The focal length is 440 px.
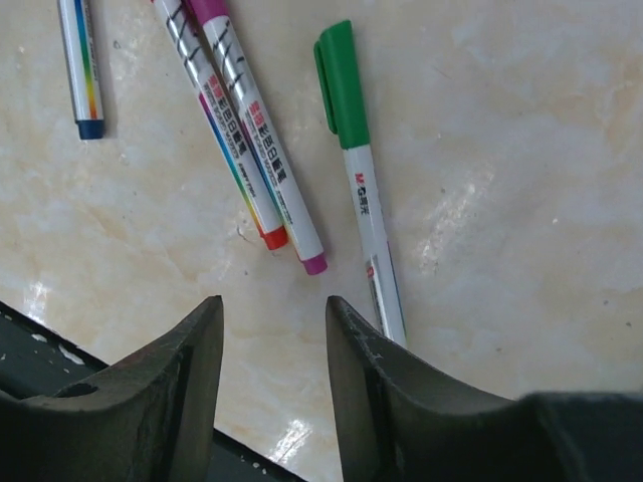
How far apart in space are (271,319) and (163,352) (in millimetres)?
102

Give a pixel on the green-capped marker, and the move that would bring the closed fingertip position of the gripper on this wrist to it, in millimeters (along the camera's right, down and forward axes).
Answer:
(358, 171), offset (29, -47, 12)

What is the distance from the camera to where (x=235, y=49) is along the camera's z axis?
0.15 meters

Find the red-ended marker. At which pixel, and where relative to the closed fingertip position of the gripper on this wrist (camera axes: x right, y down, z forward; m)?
[227, 151], offset (-0.020, -0.055, 0.014)

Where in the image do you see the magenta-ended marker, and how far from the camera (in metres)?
[262,151], 0.160 metres

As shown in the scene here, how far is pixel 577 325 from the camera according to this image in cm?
17.8

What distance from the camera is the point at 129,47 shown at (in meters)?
0.16

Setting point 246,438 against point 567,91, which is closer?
point 567,91

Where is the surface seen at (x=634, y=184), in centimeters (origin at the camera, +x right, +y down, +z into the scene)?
(11.1, -2.0, 16.3)

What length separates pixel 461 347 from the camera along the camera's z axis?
0.605 ft

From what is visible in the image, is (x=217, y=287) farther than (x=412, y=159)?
Yes

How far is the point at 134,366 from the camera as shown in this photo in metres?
0.08

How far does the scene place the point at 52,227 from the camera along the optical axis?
18.4 cm

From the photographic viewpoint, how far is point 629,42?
0.495 feet

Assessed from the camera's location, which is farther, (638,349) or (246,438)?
(246,438)

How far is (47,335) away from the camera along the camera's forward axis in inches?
7.87

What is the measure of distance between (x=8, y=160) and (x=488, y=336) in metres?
0.22

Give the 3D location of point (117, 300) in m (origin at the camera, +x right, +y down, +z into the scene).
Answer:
(-0.094, 0.027, 0.191)

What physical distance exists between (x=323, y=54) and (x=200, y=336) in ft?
0.34

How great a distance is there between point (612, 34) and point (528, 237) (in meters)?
0.07
